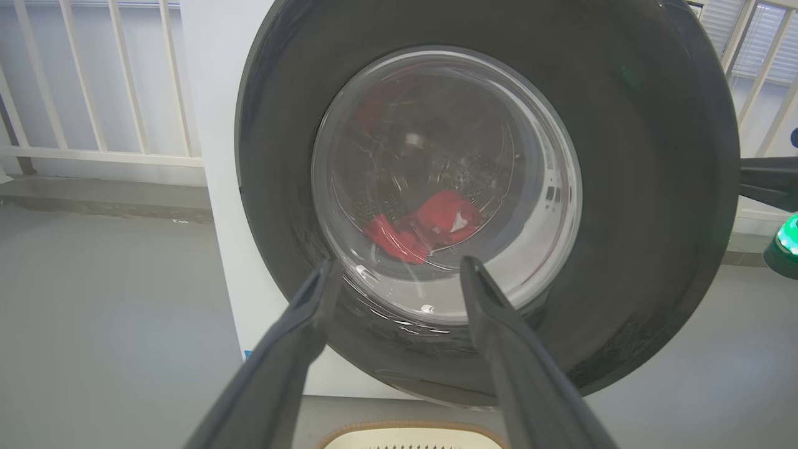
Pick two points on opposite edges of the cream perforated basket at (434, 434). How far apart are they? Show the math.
Real size: about 22.6 cm
Edges: (329, 434), (495, 434)
Size in pixels = 495 - 329 = 166 px
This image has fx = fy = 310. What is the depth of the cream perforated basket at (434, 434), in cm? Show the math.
Distance from the camera = focal length * real size / size in pixels = 310 * 22.6 / 166 = 42.2 cm
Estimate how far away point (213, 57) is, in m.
0.342
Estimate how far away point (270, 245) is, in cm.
41.5
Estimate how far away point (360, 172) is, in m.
0.469
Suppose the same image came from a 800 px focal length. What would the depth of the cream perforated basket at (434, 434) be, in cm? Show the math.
Distance from the camera = focal length * real size / size in pixels = 800 * 22.6 / 166 = 108.9 cm
